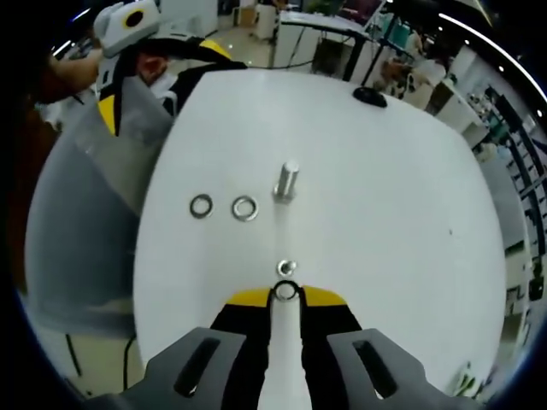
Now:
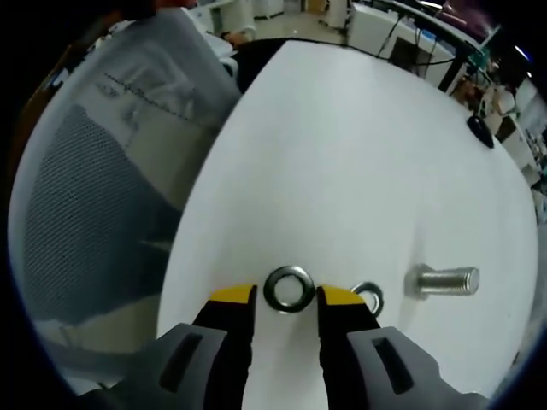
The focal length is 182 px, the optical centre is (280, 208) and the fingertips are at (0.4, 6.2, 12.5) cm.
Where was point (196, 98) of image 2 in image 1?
[144, 129]
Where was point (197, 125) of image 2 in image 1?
[151, 146]
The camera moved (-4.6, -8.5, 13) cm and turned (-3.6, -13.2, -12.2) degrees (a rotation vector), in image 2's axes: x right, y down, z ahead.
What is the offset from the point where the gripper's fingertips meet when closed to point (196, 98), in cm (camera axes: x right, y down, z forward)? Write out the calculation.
In image 1: (144, 129)
Lens distortion: too large to triangulate
Depth ~ 17.4 cm
Right of the camera ~ -10.2 cm
Down from the camera ~ -13.4 cm
From the fingertips = (right, down, depth) - fingertips = (-10.2, -13.4, 17.4) - (0.4, 6.2, 12.5) = (-10.6, -19.6, 4.9) cm
Would closing now pinch that exact spot? no
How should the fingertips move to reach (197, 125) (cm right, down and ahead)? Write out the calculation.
In image 1: (151, 146)
Lens distortion: too large to triangulate
Depth ~ 19.1 cm
Right of the camera ~ -10.2 cm
Down from the camera ~ -10.2 cm
From the fingertips = (right, down, depth) - fingertips = (-10.2, -10.2, 19.1) - (0.4, 6.2, 12.5) = (-10.6, -16.4, 6.6) cm
Would closing now pinch that exact spot? no
